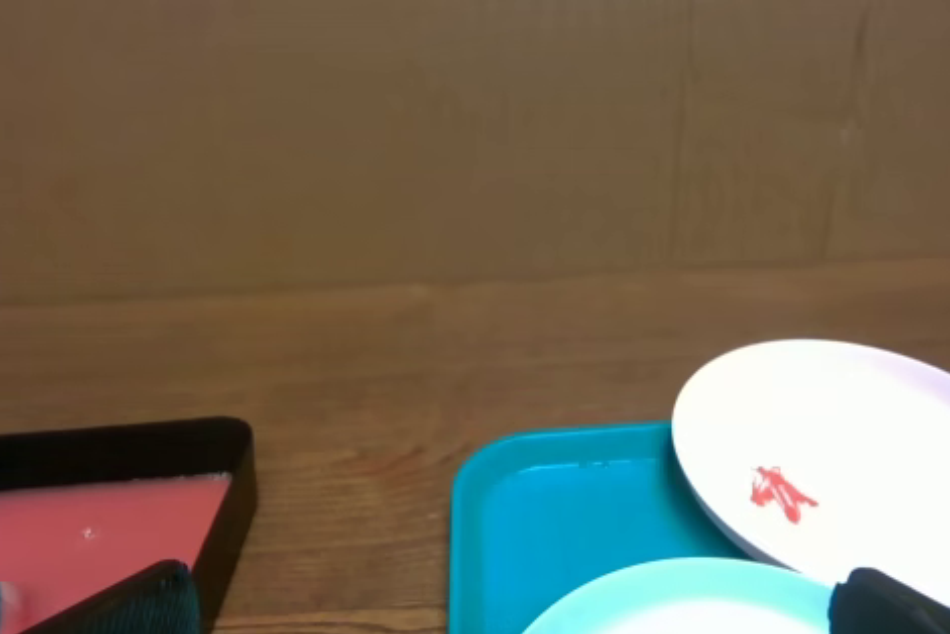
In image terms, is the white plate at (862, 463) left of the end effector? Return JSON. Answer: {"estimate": false}
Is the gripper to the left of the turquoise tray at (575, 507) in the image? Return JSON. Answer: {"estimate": true}
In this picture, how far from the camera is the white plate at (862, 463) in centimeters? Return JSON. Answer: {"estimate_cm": 35.1}
